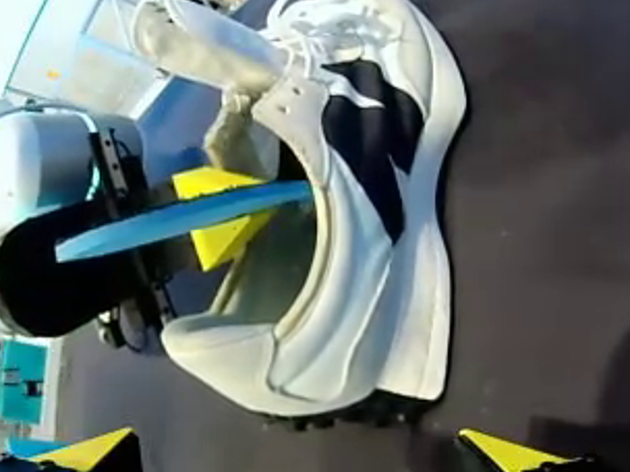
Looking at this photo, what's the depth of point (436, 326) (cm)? 19.6 cm.
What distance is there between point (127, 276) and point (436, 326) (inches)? 6.9 in.
